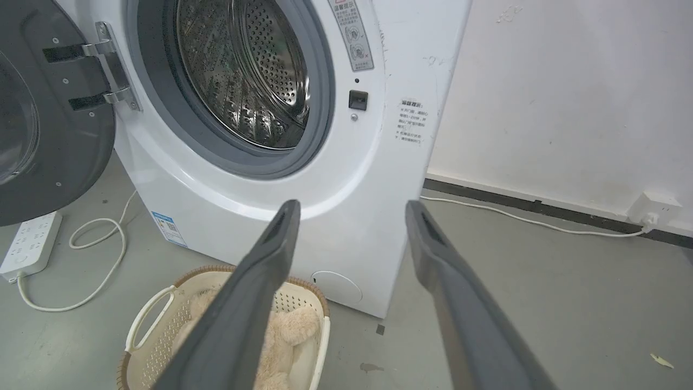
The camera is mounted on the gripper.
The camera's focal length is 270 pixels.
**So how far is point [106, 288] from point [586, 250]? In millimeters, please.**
Looks like 1303 mm.

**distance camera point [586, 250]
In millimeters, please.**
I'd say 750 mm.

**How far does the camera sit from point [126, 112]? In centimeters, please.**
I'd estimate 46.2 cm.

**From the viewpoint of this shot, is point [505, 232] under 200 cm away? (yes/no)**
Yes

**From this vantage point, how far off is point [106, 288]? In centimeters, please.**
That's 62.7 cm.

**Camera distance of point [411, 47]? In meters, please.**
0.251 m from the camera.

